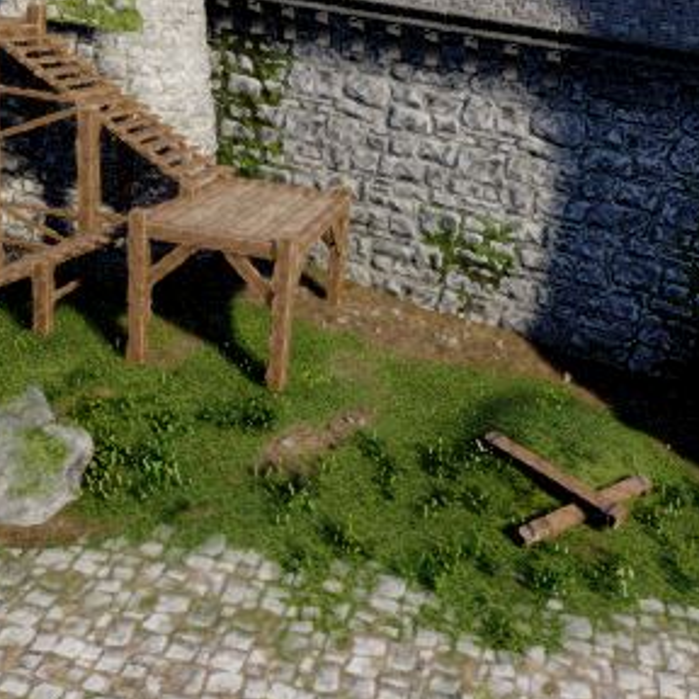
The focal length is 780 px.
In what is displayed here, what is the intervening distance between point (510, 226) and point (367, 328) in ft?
13.9

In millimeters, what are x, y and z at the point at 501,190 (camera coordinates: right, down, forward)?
(3651, -3853, 17933)

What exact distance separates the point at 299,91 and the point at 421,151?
3.73m

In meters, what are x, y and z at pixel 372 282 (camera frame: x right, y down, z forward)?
(0.69, -1.90, 20.77)

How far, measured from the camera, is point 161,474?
14.5 meters

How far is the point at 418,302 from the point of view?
20.3 metres

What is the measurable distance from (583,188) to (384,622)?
10.1m

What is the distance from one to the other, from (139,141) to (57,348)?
5.24 meters

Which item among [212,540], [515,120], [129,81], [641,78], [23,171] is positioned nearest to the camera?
[212,540]

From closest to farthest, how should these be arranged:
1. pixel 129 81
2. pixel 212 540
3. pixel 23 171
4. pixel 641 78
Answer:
pixel 212 540
pixel 641 78
pixel 129 81
pixel 23 171

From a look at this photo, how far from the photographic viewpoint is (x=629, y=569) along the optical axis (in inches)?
496

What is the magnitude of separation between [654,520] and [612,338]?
17.1ft

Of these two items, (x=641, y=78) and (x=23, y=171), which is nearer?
(x=641, y=78)

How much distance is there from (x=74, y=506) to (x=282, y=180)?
10.4 metres

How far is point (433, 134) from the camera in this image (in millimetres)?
18285

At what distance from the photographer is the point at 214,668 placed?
1114cm

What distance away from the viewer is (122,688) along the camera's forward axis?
10.9 metres

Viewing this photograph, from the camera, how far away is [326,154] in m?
20.0

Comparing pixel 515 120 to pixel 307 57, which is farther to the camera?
pixel 307 57

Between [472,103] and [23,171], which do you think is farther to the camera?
[23,171]

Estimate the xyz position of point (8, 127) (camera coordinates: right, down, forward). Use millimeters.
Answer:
(-8215, -5623, 19887)

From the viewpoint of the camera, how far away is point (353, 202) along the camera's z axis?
20158 millimetres

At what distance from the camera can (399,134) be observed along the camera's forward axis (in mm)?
18751
